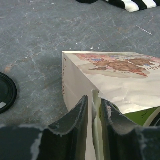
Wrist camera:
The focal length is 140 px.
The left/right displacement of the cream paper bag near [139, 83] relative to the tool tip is 0.050 m to the right.
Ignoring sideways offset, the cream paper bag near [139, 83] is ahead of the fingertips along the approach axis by 0.018 m.
